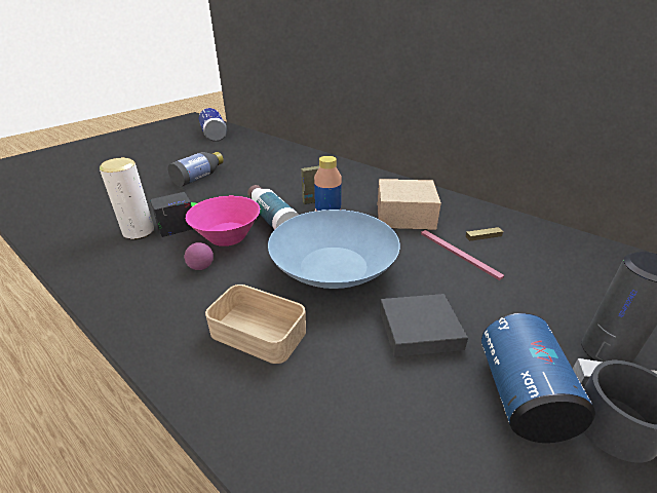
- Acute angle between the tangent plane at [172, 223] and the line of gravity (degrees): 0
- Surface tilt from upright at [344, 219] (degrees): 37
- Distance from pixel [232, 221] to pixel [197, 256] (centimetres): 14.8
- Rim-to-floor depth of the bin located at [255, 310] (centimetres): 3.4
